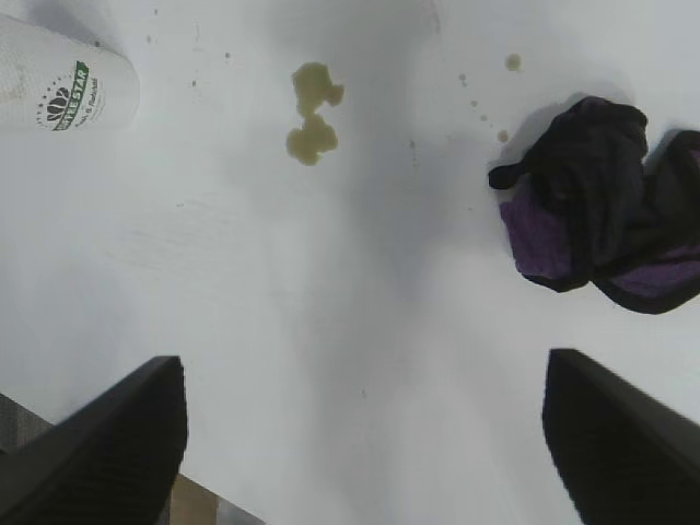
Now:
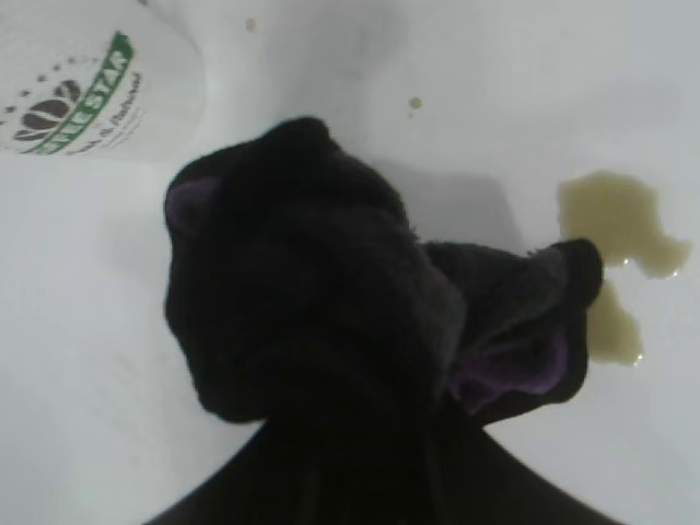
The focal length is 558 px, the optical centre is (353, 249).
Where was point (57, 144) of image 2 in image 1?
[68, 121]
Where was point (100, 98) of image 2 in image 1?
[79, 94]
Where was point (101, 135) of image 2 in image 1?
[87, 112]
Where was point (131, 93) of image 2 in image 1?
[94, 88]
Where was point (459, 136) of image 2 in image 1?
[248, 65]
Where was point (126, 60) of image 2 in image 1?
[86, 73]
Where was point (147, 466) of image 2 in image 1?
[159, 280]
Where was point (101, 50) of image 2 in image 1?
[71, 71]
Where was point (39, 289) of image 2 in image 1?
[89, 211]
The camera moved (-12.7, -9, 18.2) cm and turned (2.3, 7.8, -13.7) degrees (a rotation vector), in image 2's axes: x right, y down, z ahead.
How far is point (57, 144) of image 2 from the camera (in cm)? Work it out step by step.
Match in image 1: (68, 121)
Lens distortion: small
With the camera's turn undone = (68, 121) rotated by (-2.3, -7.8, 13.7) degrees = (9, 58)
Parallax in y = 58 − 144 = -86 px
Pixels from centre = 58 − 249 = -191 px
Depth = (focal length × move down − pixels from centre × move ahead) ÷ parallax = (558 × (-9) − (-191) × 18.2) ÷ (-86) = (-5022 − (-3476.2)) ÷ (-86) = -1545.8 ÷ (-86) = 18.0 cm
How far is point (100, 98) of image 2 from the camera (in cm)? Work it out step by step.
Match in image 1: (79, 94)
Lens distortion: small
With the camera's turn undone = (79, 94) rotated by (-2.3, -7.8, 13.7) degrees = (29, 34)
Parallax in x = 29 − 100 = -71 px
Pixels from centre = 29 − 353 = -324 px
Depth = (focal length × move right − pixels from centre × move ahead) ÷ parallax = (558 × (-12.7) − (-324) × 18.2) ÷ (-71) = (-7086.6 − (-5896.8)) ÷ (-71) = -1189.8 ÷ (-71) = 16.8 cm
